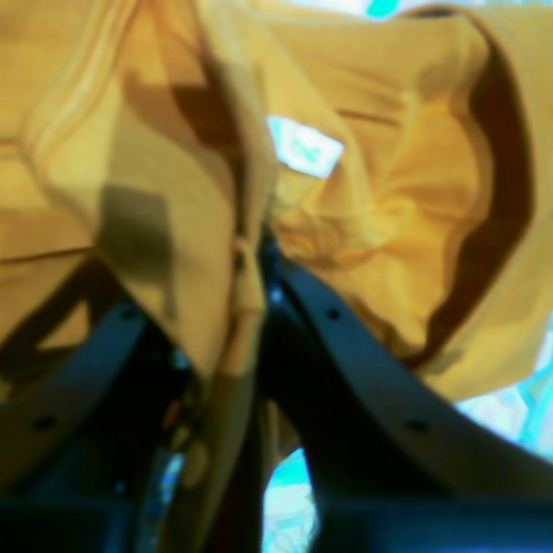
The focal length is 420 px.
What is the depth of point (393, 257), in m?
0.158
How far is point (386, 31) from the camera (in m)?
0.137
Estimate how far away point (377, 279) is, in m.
0.156
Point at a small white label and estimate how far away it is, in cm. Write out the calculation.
Position in the image: (307, 147)
Endpoints: (289, 166), (310, 126)
Span in the image = √((310 - 289)² + (166 - 126)²) = 45 px
True span ≈ 1.5 cm
Distance = focal length × true span / span in the image = 420 × 1.5 / 45 = 14.0 cm
